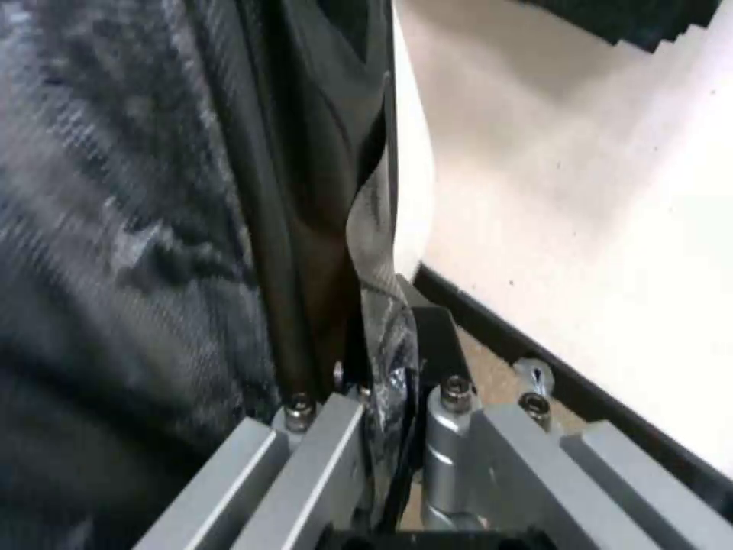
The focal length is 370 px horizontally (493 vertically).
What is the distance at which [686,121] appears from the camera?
1.120 feet

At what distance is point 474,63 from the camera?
0.445m

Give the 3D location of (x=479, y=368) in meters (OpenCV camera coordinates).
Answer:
(0.179, 0.111, 0.587)

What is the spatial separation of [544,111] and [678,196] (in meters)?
0.147

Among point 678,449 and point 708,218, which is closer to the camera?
point 708,218

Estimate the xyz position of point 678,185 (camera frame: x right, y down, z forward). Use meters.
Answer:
(0.314, -0.069, 0.369)

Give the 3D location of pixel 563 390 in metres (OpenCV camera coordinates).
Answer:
(0.307, 0.134, 0.574)

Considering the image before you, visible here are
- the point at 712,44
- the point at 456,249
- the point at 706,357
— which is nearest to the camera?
the point at 712,44

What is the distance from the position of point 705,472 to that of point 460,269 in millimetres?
393

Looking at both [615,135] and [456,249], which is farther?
[456,249]

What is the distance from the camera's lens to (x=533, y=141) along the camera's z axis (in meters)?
0.444

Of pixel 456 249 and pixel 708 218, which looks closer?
pixel 708 218

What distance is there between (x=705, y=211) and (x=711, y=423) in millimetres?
238

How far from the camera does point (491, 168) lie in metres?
0.498

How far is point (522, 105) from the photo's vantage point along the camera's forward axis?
0.431 metres

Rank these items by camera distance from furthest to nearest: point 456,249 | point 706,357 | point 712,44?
point 456,249, point 706,357, point 712,44

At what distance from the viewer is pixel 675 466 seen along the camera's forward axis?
51.2 centimetres

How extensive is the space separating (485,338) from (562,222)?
20.0 centimetres

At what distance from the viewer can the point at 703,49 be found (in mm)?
311

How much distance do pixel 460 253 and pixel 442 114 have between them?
0.183 meters

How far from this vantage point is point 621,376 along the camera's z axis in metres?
0.522

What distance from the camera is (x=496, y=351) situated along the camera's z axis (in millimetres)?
607

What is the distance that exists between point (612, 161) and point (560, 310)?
191 mm
